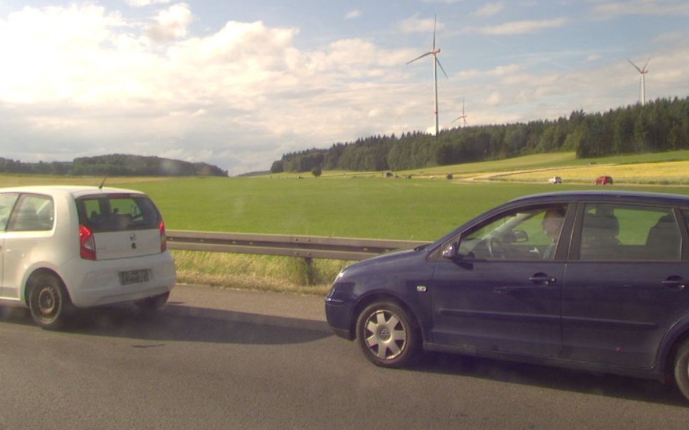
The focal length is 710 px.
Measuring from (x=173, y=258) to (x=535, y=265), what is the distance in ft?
13.7

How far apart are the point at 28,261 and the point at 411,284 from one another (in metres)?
4.28

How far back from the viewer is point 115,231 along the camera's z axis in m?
7.69

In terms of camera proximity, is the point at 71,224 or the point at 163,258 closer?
the point at 71,224

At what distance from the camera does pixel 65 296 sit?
286 inches

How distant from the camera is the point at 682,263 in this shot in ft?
15.8

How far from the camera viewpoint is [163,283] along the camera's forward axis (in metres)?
8.18

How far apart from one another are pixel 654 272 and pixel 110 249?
5365 millimetres

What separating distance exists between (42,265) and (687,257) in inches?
236

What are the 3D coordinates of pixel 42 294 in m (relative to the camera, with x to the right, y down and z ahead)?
(-3.15, 0.79, 7.40)

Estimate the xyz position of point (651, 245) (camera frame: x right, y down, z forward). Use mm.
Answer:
(2440, 224, 5696)

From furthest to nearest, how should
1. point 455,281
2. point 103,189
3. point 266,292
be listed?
point 266,292, point 103,189, point 455,281

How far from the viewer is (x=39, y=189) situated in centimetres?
775

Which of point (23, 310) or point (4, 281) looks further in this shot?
point (23, 310)

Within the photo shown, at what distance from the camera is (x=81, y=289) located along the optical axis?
7248 millimetres

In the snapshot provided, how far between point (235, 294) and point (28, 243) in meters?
3.03

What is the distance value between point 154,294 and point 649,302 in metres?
5.46

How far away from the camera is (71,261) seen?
7.29 metres

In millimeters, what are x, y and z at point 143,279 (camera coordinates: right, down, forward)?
(-2233, 679, 7876)

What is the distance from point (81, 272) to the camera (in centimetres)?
728

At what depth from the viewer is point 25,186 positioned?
790 centimetres

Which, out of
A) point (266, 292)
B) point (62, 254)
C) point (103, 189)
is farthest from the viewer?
point (266, 292)
